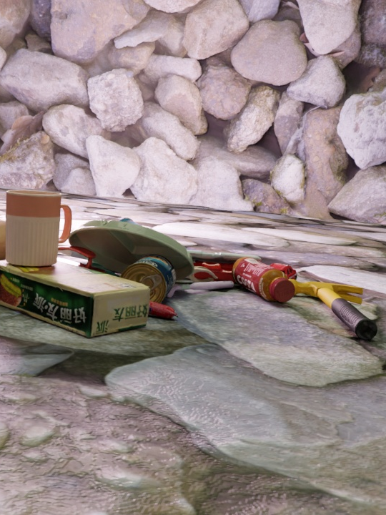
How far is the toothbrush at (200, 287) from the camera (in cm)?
117.8
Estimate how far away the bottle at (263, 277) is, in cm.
118.4
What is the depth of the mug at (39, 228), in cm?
99.8
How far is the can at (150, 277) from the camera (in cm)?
105.3
